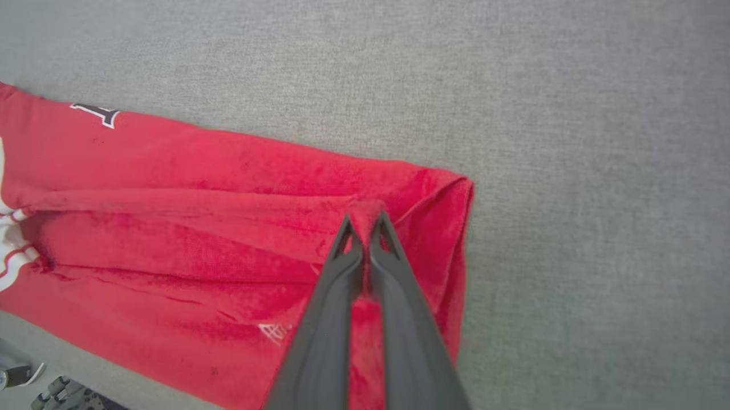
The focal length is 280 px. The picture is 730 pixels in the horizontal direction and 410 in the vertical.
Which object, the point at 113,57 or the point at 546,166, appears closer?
the point at 546,166

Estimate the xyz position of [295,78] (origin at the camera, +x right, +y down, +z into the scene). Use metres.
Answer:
(-0.041, -0.076, 0.170)

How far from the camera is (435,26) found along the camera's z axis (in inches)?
6.17

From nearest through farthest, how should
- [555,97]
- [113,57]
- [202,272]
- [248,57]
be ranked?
[555,97] → [202,272] → [248,57] → [113,57]

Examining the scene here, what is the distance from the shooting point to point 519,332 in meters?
0.12

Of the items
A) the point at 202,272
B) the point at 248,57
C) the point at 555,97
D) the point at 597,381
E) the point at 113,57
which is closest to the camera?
the point at 597,381

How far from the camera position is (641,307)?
113 mm

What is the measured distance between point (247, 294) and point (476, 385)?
0.12 meters

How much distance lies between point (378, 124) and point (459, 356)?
0.12 meters

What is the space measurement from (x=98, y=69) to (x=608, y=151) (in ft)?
1.18

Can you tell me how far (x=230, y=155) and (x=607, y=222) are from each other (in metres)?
0.20

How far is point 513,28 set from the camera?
14.6 centimetres

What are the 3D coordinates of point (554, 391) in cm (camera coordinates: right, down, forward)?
(8.4, 8.3, 11.7)

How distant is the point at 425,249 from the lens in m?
0.14

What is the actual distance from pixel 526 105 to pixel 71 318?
0.31 metres

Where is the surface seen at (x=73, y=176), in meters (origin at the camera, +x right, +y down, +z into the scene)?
(-0.208, -0.019, 0.193)

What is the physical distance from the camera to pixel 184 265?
163 mm

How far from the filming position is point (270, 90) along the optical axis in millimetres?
173

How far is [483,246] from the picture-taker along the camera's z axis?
13.1 cm

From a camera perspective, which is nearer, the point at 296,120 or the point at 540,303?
the point at 540,303

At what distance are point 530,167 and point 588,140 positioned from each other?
3.0 centimetres

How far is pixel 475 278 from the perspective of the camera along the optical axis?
0.13 metres

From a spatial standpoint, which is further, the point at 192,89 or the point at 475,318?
the point at 192,89
